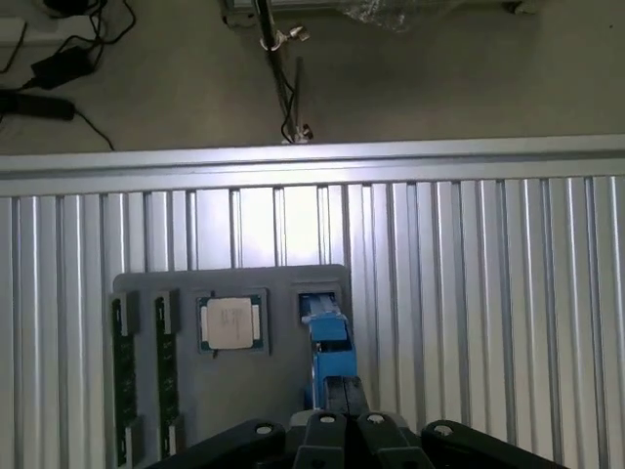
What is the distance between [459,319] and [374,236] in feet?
0.345

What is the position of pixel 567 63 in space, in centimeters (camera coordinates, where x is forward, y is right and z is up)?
(121.4, 81.8, 55.9)

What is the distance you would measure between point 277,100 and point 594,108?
100.1 cm

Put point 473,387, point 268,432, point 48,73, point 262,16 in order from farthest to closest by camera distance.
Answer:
point 48,73 → point 262,16 → point 473,387 → point 268,432

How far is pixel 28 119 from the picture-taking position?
1204 millimetres

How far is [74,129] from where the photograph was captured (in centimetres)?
120.2

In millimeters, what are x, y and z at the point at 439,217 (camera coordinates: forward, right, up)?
(344, 115, 19)

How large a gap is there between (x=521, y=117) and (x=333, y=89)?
1.971 ft

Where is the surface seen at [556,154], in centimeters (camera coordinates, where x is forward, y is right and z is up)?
(34.7, 22.3, 7.7)

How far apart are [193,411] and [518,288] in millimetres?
305

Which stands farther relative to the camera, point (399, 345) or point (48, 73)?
point (48, 73)

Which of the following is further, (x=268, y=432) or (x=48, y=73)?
(x=48, y=73)

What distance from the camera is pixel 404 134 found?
1.196 meters

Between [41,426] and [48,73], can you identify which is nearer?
[41,426]

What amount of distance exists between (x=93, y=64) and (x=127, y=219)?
113.9cm

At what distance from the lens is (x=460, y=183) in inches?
13.66

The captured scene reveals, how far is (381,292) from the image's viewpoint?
1.115ft

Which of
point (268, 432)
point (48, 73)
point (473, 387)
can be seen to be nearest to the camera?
point (268, 432)

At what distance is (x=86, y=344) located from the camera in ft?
1.117

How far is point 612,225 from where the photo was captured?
0.345 meters

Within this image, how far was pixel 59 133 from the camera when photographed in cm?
120.2

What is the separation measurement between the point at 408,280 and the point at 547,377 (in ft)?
0.491

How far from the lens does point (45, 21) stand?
3.897 ft
